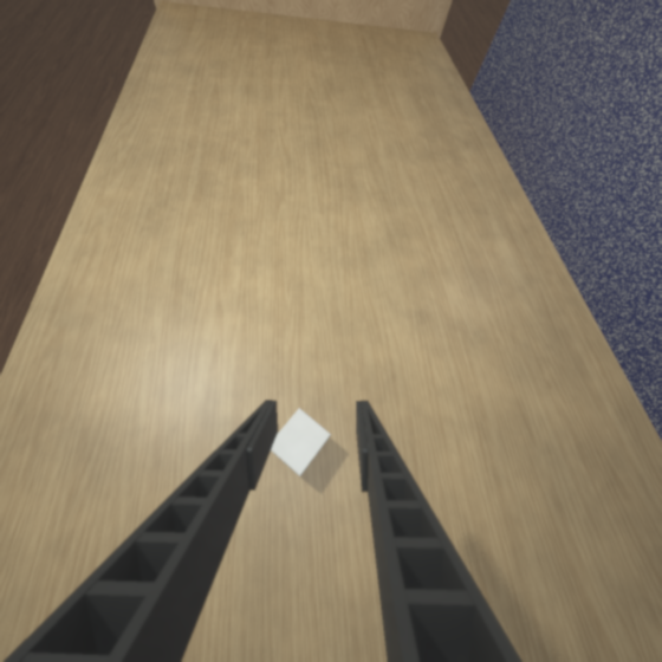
the block @ (299, 441) to the point at (565, 599) dist = 235 mm.
camera range to the block @ (299, 441) = 219 mm.
the point at (570, 251) depth from viewpoint = 538 mm.
